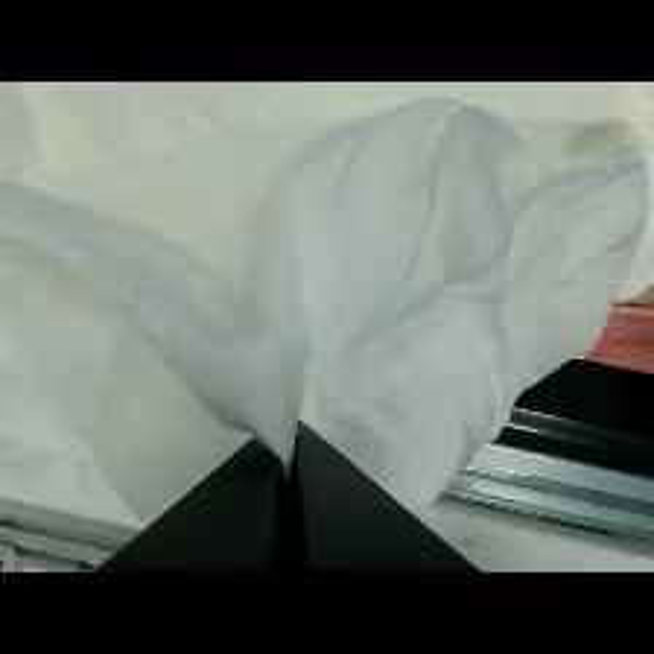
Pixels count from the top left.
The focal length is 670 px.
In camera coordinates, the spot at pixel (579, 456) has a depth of 36 centimeters.
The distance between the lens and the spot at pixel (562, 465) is 36 centimeters.
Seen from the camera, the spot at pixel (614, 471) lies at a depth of 36 centimeters.
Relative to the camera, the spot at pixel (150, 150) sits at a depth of 34 centimeters.
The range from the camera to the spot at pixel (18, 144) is 35 centimeters.
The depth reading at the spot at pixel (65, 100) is 35 centimeters.
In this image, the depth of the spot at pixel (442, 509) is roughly 38 centimeters.
